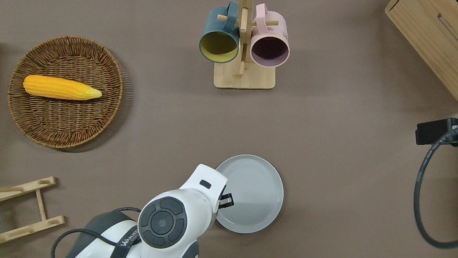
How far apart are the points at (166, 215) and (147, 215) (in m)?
0.03
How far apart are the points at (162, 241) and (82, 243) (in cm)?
13.3
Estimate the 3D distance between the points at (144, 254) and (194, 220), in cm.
8.1
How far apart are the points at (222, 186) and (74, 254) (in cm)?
25.4
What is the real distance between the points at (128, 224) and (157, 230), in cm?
9.9
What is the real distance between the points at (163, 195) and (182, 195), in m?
0.03
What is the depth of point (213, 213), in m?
0.62
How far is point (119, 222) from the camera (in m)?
0.54
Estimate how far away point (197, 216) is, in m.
0.52
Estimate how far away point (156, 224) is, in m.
0.48
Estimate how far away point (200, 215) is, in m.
0.53
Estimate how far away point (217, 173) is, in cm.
64.2
